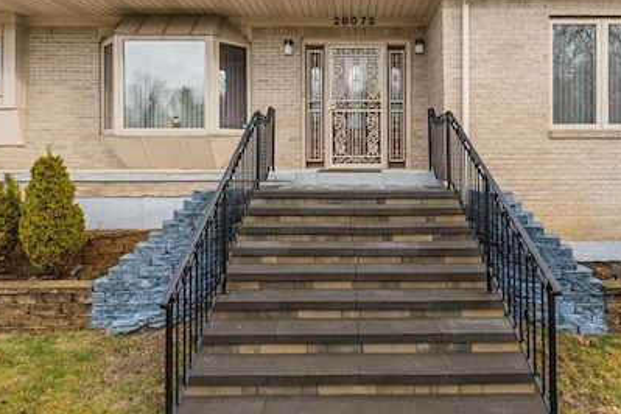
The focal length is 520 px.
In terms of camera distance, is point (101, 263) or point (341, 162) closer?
point (101, 263)

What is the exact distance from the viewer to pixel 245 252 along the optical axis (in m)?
5.19

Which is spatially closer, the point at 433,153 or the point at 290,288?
the point at 290,288

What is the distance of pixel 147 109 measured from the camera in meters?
8.00

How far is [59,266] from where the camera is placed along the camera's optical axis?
20.4ft

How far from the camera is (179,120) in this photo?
8.02 meters

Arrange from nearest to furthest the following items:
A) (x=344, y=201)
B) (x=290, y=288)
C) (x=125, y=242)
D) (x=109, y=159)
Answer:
(x=290, y=288) < (x=344, y=201) < (x=125, y=242) < (x=109, y=159)

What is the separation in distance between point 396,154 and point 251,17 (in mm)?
3181

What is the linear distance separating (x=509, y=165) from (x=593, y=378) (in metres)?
3.12

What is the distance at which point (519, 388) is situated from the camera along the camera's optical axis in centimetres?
376

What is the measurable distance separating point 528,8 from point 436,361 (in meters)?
4.87

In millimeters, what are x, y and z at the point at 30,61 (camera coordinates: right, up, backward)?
(-4396, 2318, -8362)

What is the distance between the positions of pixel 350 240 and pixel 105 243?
3536 millimetres

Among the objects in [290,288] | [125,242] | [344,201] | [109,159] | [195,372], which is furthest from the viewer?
[109,159]

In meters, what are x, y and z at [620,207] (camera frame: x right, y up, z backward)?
(4.09, -0.01, -6.51)

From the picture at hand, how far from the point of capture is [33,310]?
18.0ft

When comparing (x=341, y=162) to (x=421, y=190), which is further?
(x=341, y=162)

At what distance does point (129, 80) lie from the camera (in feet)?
26.1

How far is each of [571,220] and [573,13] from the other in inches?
108

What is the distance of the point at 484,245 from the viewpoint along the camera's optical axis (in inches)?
198

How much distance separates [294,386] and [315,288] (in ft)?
3.65

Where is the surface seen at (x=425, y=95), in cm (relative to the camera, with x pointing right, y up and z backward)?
(186, 179, -804)

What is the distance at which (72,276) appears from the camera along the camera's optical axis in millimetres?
6239
